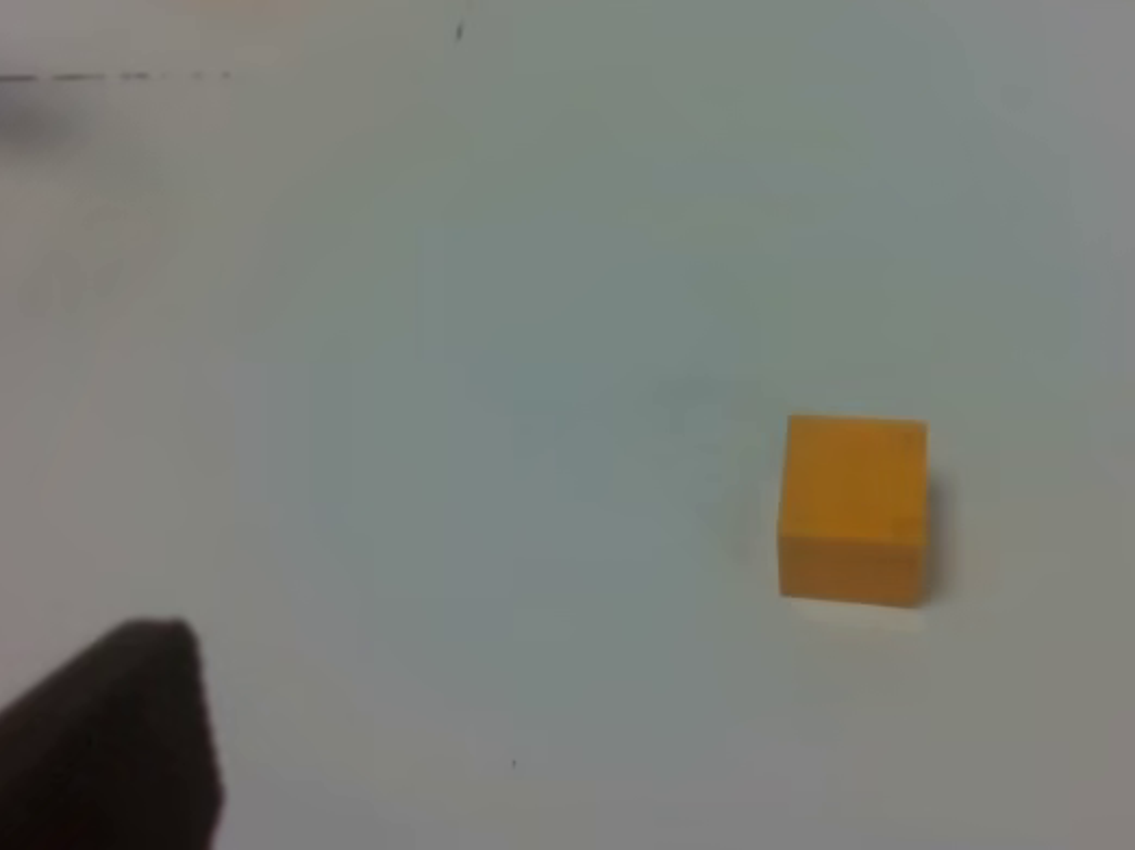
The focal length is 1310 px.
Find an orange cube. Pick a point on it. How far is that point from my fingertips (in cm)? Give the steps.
Where the fingertips would meet: at (698, 672), depth ≈ 12.0 cm
Orange cube: at (853, 507), depth ≈ 36.3 cm
Forward = object depth - fingertip depth = 36.3 - 12.0 = 24.3 cm
Right of the fingertips ≈ 5.2 cm
Down from the fingertips ≈ 1.7 cm
Straight-line distance = √(forward² + right² + down²) = √(24.3² + 5.2² + 1.7²) = 24.9 cm
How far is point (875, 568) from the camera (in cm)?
36.7
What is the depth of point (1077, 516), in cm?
39.1
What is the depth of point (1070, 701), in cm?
35.7
